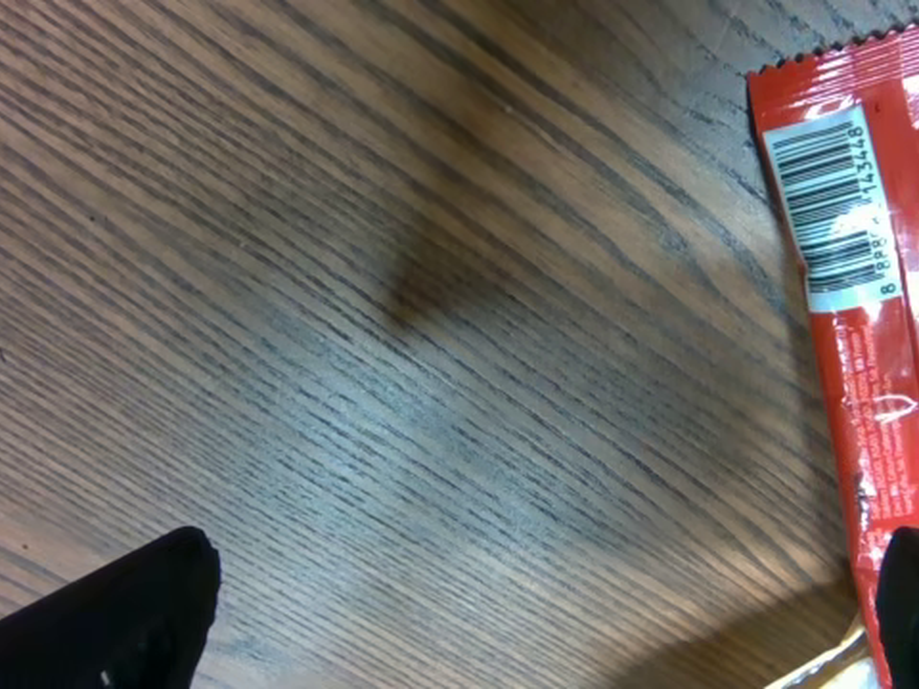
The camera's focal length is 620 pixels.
Q: fingertip offset to the red stick packet in gripper frame in centimeters? 5.5 cm right, 6.2 cm up, 3.8 cm forward
